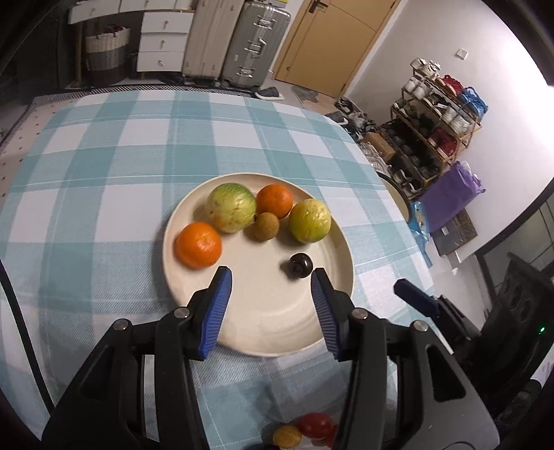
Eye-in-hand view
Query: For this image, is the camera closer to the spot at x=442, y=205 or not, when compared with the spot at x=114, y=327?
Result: No
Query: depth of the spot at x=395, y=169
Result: 168.8 centimeters
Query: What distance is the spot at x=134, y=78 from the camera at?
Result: 127.5 centimeters
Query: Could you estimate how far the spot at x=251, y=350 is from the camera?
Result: 15.8 centimeters
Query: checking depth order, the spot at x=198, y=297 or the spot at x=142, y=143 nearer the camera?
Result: The spot at x=198, y=297
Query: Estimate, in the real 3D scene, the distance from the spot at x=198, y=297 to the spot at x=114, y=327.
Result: 4.5 centimeters
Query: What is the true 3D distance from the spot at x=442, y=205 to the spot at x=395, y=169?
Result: 58.3 centimeters
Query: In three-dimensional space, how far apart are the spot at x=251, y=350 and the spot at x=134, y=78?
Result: 210.8 centimeters
